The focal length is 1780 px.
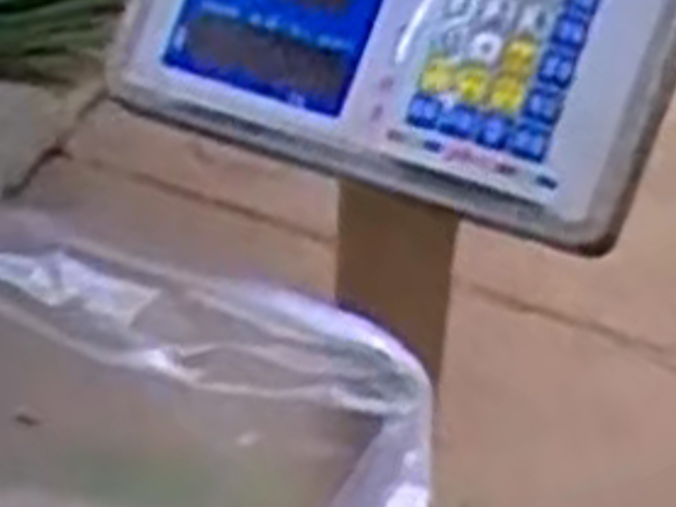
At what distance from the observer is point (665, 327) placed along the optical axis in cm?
150.5

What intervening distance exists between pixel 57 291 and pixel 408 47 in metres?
0.17

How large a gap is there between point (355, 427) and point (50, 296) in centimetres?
12.2

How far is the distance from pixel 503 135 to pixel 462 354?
75.8 cm

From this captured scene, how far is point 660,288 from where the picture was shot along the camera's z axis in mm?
1484

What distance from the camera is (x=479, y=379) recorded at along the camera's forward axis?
1478 millimetres

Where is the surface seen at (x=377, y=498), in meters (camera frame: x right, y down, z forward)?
(0.014, 0.086, 0.624)

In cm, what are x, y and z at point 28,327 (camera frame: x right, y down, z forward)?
(-11.2, 2.7, 65.3)

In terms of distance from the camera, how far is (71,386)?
68.8cm

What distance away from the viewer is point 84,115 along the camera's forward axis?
156.2cm

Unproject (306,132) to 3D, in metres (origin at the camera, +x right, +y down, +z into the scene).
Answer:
(-0.013, -0.051, 0.759)

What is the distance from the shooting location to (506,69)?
2.354 feet

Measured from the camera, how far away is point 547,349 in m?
1.47

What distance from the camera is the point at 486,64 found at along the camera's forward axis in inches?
28.37

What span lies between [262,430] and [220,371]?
0.088 ft

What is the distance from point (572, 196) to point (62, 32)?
53.4 cm

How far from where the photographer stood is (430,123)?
2.396 ft

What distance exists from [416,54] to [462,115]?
31 millimetres
